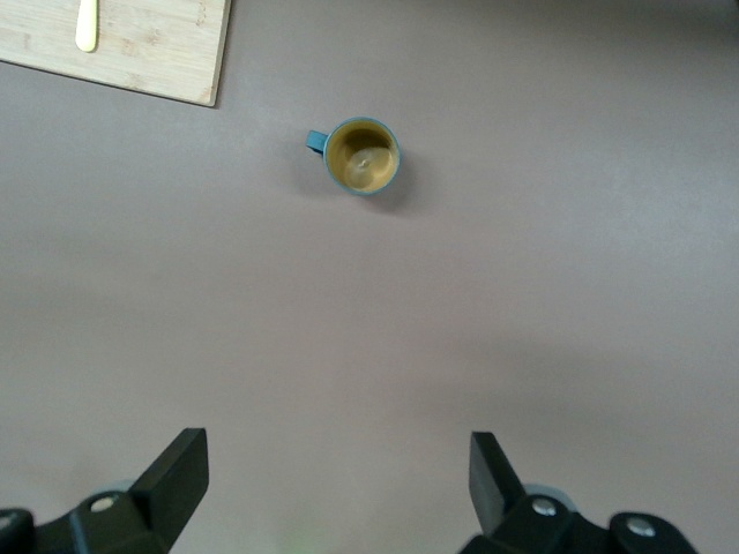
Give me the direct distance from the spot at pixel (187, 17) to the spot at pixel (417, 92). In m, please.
0.293
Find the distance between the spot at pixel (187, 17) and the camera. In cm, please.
53.7
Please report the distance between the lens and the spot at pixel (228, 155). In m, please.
0.573
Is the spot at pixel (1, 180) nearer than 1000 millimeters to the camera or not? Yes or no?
Yes
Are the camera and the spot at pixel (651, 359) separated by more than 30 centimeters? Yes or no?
Yes
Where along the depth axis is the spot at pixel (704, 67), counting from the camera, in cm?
53.6
